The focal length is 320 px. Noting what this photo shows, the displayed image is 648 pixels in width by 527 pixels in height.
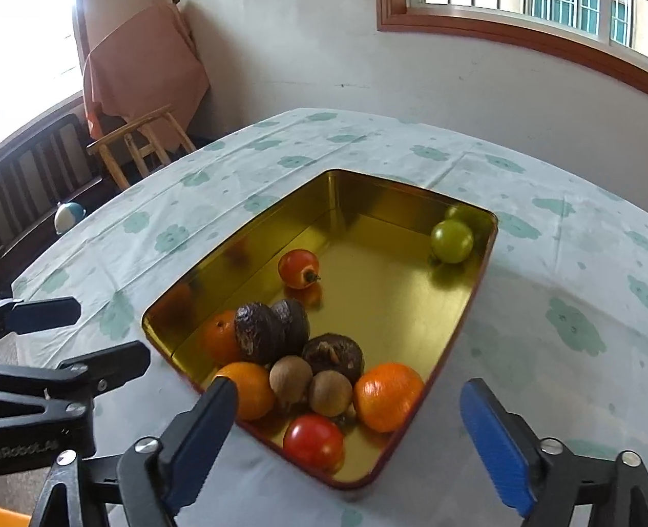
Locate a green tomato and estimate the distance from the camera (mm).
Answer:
(452, 240), 250 mm

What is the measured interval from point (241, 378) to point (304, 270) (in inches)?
4.07

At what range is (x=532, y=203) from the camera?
34.5 centimetres

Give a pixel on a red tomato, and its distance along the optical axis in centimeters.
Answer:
(314, 441), 14.2 centimeters

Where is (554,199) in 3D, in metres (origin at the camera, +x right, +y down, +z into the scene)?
(0.322, -0.100, 0.354)

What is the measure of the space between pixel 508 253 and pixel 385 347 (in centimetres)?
16.9

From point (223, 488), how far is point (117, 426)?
0.097 meters

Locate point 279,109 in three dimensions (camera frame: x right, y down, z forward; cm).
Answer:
(-24.0, -79.9, 149.5)

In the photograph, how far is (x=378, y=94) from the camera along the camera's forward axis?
41.92 inches

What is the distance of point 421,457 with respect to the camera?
0.489ft

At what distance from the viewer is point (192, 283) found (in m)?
0.218

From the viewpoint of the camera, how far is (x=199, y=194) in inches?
16.31

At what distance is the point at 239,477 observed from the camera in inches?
5.82

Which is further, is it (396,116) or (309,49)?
(309,49)

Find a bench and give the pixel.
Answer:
(24,198)

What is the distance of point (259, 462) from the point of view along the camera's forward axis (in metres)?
0.155

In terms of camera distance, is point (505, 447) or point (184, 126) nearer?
point (505, 447)

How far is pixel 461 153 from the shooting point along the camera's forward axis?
1.520 feet

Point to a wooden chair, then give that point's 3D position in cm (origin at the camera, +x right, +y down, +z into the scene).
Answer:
[158,143], at (-64.5, -47.4, 104.2)

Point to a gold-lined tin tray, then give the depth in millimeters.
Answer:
(244, 254), 258 millimeters

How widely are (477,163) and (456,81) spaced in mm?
612

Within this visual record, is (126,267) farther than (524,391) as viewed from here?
Yes
